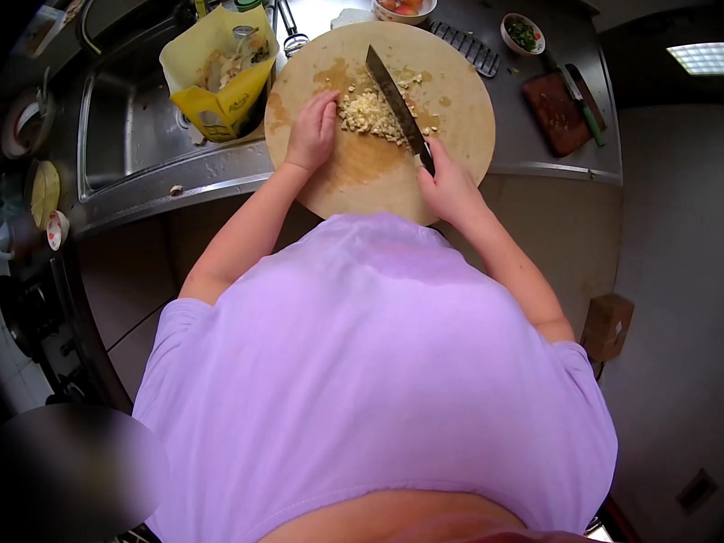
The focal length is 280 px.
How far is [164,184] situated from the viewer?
46.5cm

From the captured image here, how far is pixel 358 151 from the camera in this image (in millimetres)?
422

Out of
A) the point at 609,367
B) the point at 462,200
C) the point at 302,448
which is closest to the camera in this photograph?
the point at 302,448

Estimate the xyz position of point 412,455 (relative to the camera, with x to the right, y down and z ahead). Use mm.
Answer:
(27, 105, 133)

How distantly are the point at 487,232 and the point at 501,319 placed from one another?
0.486 ft

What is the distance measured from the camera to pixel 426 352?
0.19 metres

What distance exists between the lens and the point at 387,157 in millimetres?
428

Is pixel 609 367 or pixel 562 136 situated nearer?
pixel 562 136

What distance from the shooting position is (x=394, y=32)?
35.9cm

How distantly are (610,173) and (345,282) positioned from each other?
763 mm

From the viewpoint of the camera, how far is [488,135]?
42.3cm

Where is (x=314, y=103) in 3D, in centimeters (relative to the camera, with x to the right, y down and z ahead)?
(-7.3, -24.6, 35.5)

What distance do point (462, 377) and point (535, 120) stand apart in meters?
0.58

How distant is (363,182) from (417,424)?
0.37 m

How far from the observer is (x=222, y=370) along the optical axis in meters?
0.16

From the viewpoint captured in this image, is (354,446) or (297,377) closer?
(354,446)

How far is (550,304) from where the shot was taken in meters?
0.31

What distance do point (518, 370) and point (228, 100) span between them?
52.3 cm

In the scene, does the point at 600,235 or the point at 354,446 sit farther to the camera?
the point at 600,235

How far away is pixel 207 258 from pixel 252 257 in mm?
57

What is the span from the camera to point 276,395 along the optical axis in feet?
0.49

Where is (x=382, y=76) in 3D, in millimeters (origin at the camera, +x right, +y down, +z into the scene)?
(27, -317, 376)

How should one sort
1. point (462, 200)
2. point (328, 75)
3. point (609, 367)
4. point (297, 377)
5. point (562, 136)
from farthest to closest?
1. point (609, 367)
2. point (562, 136)
3. point (328, 75)
4. point (462, 200)
5. point (297, 377)
